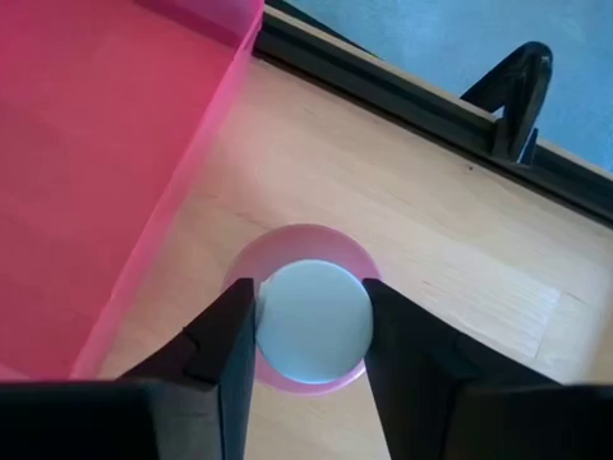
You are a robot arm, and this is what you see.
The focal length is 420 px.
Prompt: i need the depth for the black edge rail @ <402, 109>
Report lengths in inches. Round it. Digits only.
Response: 11

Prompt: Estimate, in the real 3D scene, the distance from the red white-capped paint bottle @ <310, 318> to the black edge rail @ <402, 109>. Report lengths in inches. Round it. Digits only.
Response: 8

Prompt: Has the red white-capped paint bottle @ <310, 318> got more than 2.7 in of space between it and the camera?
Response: yes

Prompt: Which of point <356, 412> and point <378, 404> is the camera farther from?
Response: point <356, 412>

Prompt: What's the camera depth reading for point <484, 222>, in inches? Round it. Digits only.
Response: 11

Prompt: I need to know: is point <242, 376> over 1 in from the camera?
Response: yes

